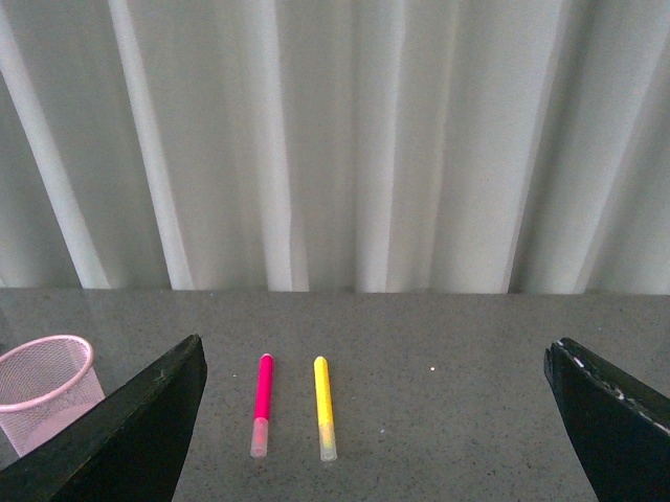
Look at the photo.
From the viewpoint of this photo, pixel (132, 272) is 0.696 meters away.
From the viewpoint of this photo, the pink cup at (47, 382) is 0.384 meters away.
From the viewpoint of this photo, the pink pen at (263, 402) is 0.449 meters away.
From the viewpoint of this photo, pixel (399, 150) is 0.544 meters away.
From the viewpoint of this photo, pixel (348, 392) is 0.472 meters away.
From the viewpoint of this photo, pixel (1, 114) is 0.553 meters away.
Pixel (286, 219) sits 0.590 meters from the camera.
